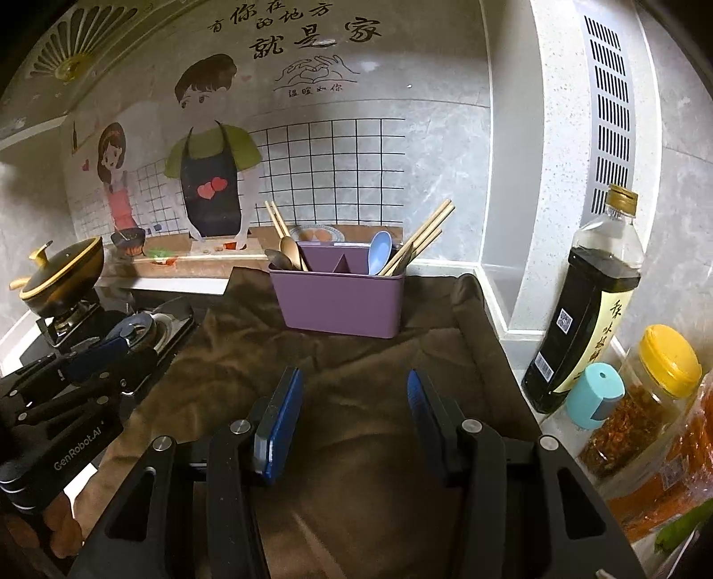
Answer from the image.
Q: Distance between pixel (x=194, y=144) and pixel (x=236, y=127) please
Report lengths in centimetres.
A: 11.5 centimeters
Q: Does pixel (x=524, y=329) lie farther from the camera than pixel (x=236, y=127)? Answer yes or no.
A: no
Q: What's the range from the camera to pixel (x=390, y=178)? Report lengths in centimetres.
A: 42.6 centimeters
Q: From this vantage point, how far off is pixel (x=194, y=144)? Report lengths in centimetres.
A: 43.2 centimeters
